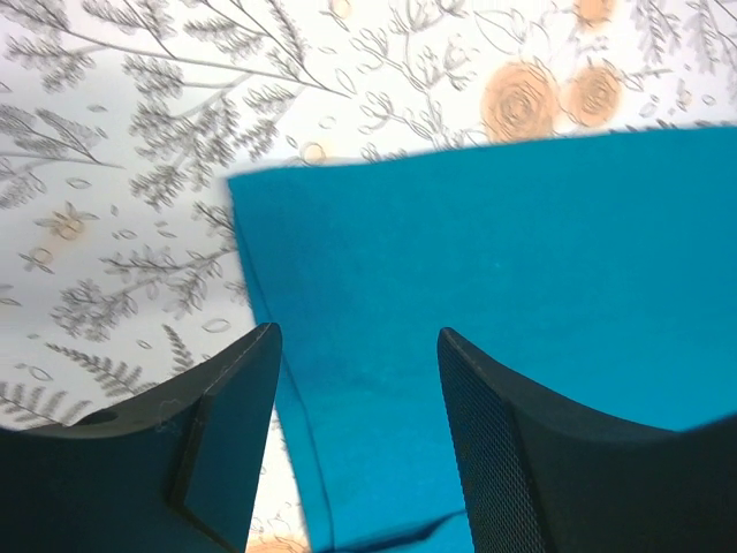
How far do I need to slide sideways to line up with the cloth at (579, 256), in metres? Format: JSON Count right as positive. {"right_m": 0.116}
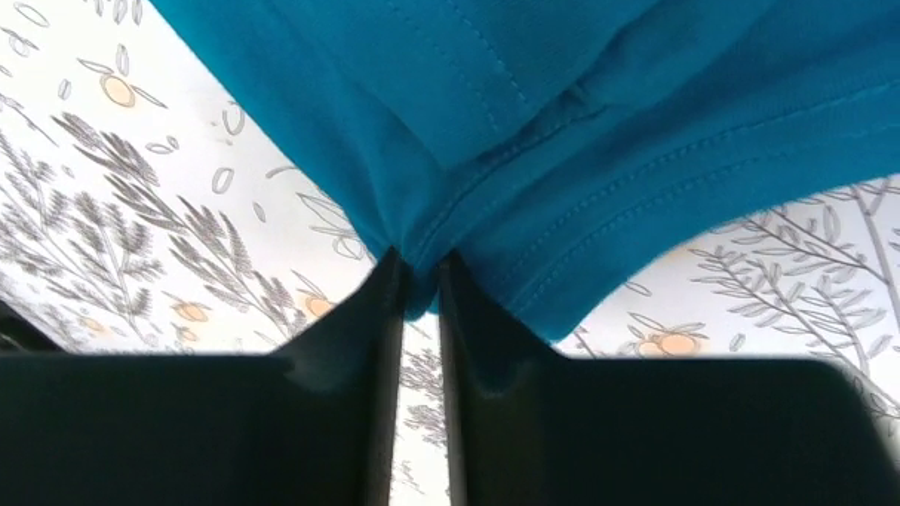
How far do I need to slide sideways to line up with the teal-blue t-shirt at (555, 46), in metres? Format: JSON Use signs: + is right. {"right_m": 0.022}
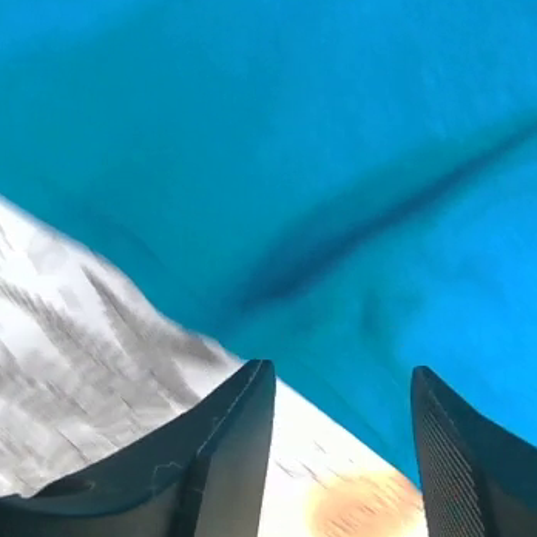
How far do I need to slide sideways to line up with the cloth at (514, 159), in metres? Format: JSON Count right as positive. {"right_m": 0.050}
